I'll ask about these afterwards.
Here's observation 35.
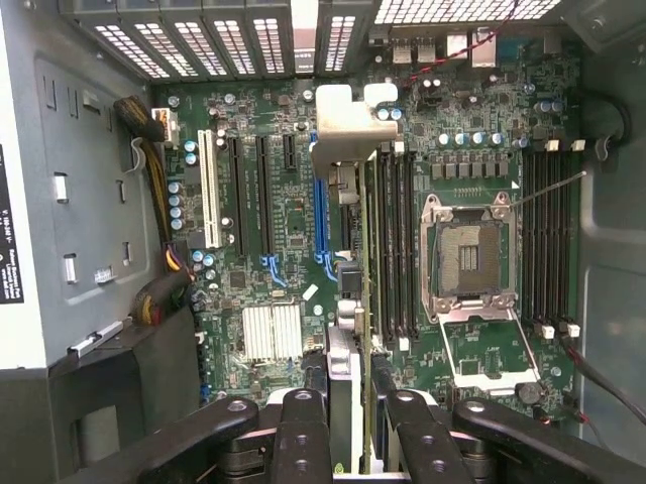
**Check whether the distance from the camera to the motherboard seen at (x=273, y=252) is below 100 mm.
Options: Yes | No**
No

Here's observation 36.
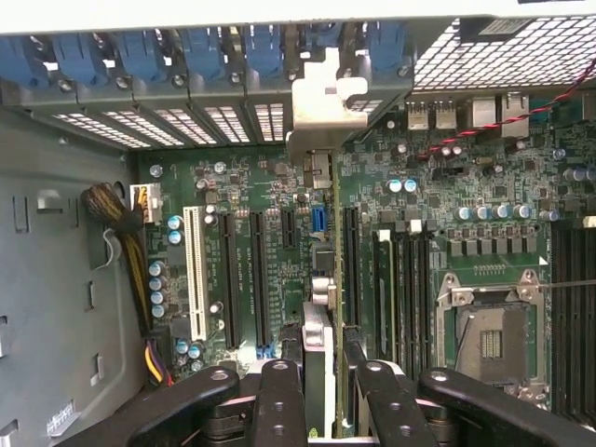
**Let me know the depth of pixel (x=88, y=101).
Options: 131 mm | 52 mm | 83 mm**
131 mm

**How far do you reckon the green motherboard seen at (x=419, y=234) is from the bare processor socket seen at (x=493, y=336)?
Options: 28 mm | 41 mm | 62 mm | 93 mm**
93 mm

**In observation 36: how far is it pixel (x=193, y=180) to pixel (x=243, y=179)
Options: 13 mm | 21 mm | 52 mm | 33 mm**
33 mm

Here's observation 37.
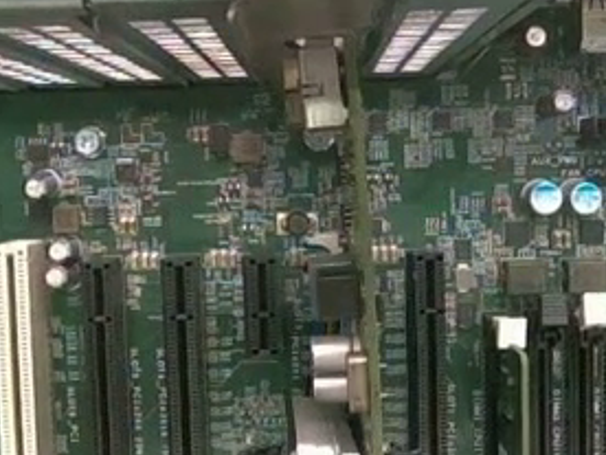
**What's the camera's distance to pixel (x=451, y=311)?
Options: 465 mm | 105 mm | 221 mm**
221 mm

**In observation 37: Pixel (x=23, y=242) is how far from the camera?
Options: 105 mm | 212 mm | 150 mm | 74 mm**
212 mm

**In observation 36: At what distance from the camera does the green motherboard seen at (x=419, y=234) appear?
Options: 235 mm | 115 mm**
235 mm

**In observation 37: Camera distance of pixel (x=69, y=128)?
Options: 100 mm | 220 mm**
220 mm

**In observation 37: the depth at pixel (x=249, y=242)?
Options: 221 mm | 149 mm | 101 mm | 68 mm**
221 mm

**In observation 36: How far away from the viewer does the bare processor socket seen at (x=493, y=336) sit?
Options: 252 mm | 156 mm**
252 mm

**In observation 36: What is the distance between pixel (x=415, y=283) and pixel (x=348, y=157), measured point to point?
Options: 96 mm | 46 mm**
96 mm

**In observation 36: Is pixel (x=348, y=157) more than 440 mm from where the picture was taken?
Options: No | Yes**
No

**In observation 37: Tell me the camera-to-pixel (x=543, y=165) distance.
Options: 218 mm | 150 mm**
218 mm

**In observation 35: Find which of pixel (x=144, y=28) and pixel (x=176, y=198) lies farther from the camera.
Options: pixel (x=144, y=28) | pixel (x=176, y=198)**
pixel (x=176, y=198)

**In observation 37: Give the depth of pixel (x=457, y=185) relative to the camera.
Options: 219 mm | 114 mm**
219 mm

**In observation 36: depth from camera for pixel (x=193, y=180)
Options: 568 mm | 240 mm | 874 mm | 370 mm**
240 mm

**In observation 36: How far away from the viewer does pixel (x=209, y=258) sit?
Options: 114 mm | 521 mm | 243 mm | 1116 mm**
243 mm

